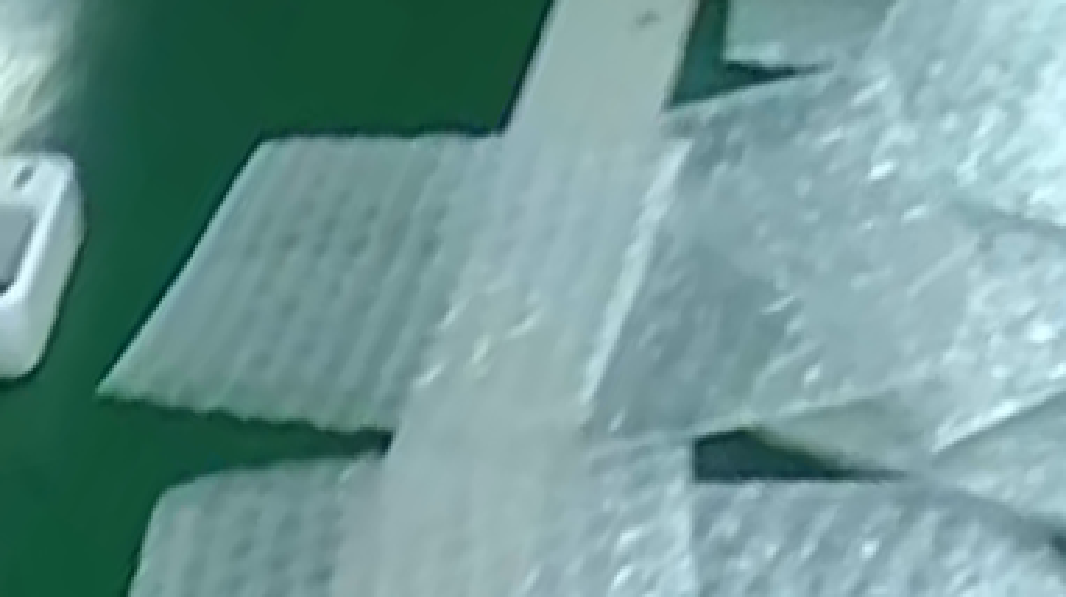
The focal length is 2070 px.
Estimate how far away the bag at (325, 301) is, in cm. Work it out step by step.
Endpoints: (101, 391), (498, 141)
True size: about 12.1 cm
Apparent size = sqrt((498 - 101)^2 + (391 - 141)^2) = 469 px
Distance from the camera = focal length * true size / apparent size = 2070 * 12.1 / 469 = 53.4 cm
